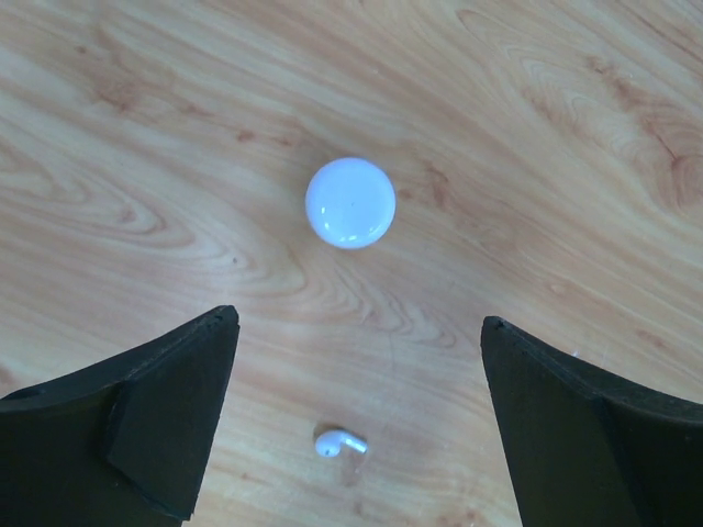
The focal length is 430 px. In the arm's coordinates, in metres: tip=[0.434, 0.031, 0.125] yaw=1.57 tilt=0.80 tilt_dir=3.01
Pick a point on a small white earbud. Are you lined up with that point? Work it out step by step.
Small white earbud: pixel (327, 445)
Spot straight below the gripper: (334, 284)
Gap right in the picture ≈ -0.002 m
Gap up in the picture ≈ -0.097 m
Picture right, in the arm's axes = (cos(yaw), sin(yaw)) = (cos(1.57), sin(1.57)) = (0.001, 1.000)
Picture up, in the arm's axes = (-sin(yaw), cos(yaw)) = (-1.000, 0.001)
Move = gap right × picture right + gap up × picture up = -0.002 × (0.001, 1.000) + (-0.097) × (-1.000, 0.001) = (0.097, -0.002) m
New position = tip + move = (0.434, 0.031) + (0.097, -0.002) = (0.531, 0.029) m
Length of the move = √(0.097² + (-0.002)²) = 0.097 m
Lined up (within 0.02 m)? 0.097 ≥ 0.02, so no
